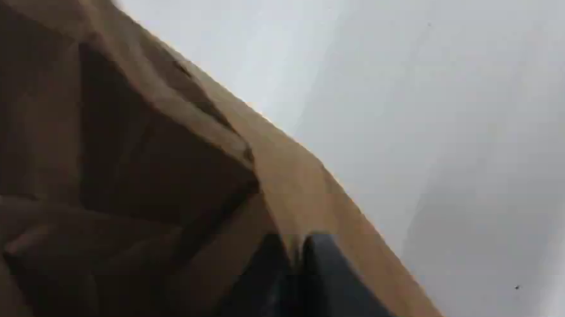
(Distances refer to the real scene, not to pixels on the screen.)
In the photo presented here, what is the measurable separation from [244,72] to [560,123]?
316mm

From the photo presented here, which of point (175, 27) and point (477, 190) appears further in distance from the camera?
point (175, 27)

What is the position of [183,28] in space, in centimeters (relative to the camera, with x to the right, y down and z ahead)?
(-11.7, -15.3, 68.2)

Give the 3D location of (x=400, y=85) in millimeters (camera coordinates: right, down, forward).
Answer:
(87, -54, 427)

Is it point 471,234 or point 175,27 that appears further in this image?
point 175,27

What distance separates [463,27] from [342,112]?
0.12 m

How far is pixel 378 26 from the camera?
0.45 m

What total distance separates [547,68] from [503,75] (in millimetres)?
28

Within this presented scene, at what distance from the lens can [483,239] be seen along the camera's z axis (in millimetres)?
359

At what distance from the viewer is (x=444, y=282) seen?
37.1 centimetres

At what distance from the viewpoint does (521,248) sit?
0.34 m

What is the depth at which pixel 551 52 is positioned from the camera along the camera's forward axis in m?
0.35

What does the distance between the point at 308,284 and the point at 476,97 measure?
0.31m

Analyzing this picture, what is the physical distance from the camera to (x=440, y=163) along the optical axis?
39.0 centimetres

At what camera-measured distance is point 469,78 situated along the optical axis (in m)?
0.39

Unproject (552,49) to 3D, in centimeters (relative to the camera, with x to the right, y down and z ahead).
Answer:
(16.4, -6.6, 34.8)

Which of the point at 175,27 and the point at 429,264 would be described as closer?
the point at 429,264

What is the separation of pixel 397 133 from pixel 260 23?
218mm

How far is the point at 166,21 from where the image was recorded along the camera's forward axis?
28.28 inches

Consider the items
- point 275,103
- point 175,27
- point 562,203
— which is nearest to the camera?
point 562,203

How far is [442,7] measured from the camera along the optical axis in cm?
41.3

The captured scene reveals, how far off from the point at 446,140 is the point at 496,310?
11.2 centimetres

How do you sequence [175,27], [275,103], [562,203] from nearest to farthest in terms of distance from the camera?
[562,203], [275,103], [175,27]
